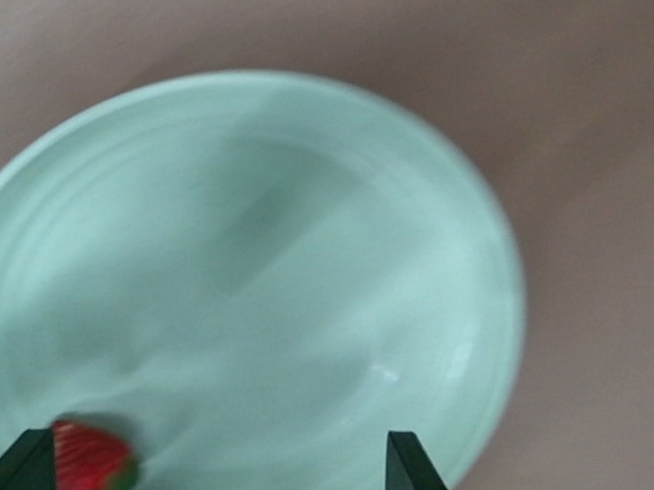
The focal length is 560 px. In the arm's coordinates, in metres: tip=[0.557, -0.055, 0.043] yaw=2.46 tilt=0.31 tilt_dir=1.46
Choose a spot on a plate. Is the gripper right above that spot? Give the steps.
Plate: at (268, 226)
Going straight down, the gripper lands at: (208, 362)
Gap right in the picture ~ 0.022 m
Gap up in the picture ~ 0.050 m
Picture right, in the arm's axes = (cos(yaw), sin(yaw)) = (cos(2.46), sin(2.46)) = (-0.777, 0.630)
Picture up, in the arm's axes = (-sin(yaw), cos(yaw)) = (-0.630, -0.777)
Move = gap right * picture right + gap up * picture up = 0.022 * (-0.777, 0.630) + 0.050 * (-0.630, -0.777) = (-0.049, -0.025) m
Target = tip + move = (0.557, -0.055) + (-0.049, -0.025) = (0.508, -0.080) m
Length of the move = sqrt((-0.049)**2 + (-0.025)**2) = 0.055 m
Lined up (within 0.02 m)? 0.055 >= 0.02, so no
